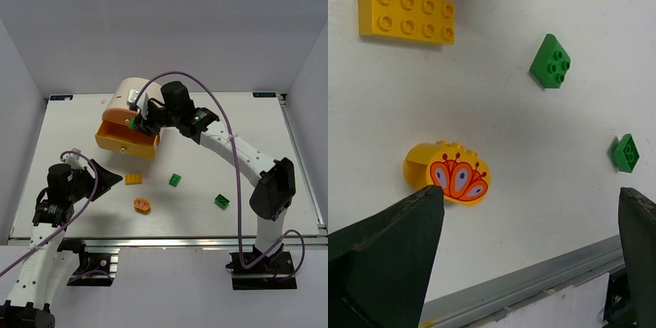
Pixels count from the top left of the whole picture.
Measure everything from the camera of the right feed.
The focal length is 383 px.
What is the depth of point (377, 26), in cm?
24.2
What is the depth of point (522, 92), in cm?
37.9
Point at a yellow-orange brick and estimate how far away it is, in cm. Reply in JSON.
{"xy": [407, 13], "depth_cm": 25.6}
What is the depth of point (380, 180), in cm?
27.6
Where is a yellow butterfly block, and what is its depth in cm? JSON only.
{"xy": [455, 176], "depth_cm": 28.9}
